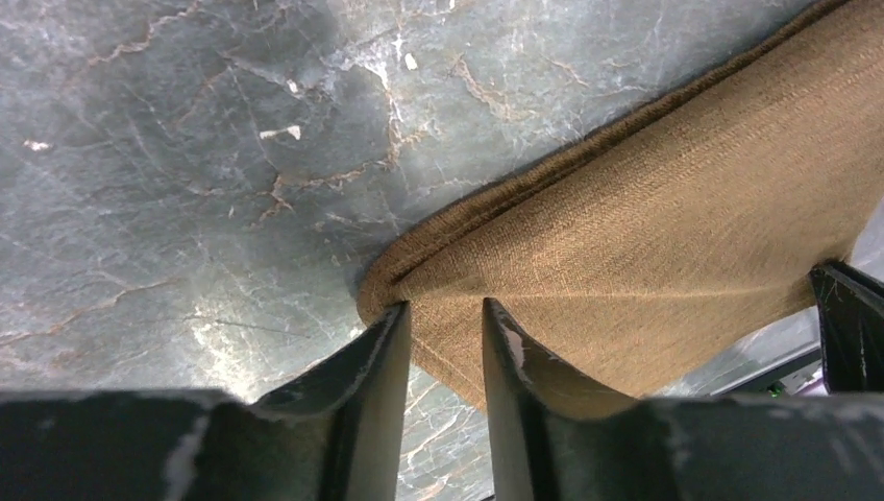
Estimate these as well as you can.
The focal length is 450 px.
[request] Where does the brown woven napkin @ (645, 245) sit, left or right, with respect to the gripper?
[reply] right
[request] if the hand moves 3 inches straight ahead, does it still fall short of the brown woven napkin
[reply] No
